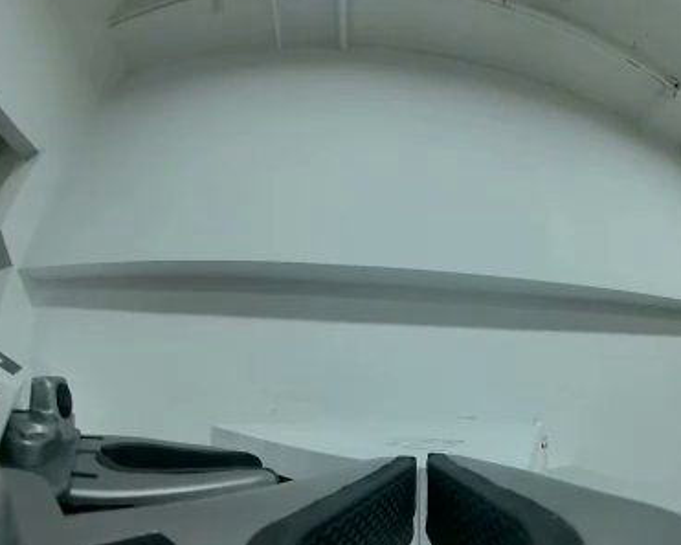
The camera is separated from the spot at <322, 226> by 102.2 cm.
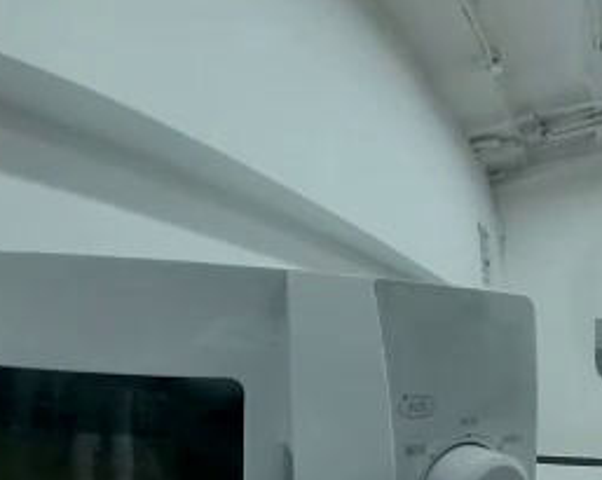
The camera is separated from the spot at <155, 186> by 89.7 cm.
